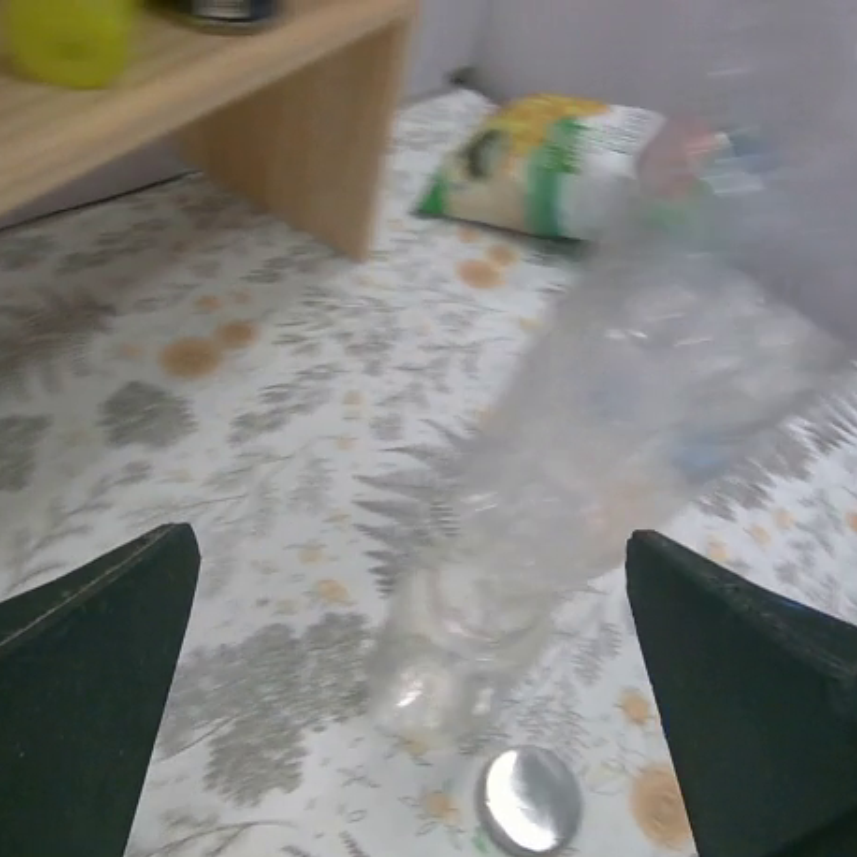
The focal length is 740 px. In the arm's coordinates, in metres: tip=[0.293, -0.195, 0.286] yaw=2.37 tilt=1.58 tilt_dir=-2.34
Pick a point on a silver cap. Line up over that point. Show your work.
Silver cap: pixel (528, 794)
Going straight down, the gripper lands at: (297, 843)
Offset right in the picture ~ 0.117 m
Offset up in the picture ~ 0.029 m
Picture right, in the arm's axes = (cos(yaw), sin(yaw)) = (cos(2.37), sin(2.37)) = (-0.717, 0.697)
Picture up, in the arm's axes = (-sin(yaw), cos(yaw)) = (-0.697, -0.717)
Move = offset right * picture right + offset up * picture up = 0.117 * (-0.717, 0.697) + 0.029 * (-0.697, -0.717) = (-0.104, 0.061) m
Target = tip + move = (0.293, -0.195) + (-0.104, 0.061) = (0.189, -0.134) m
Length of the move = sqrt((-0.104)**2 + 0.061**2) = 0.121 m
Lined up to begin with (within 0.02 m)? 0.121 >= 0.02, so no
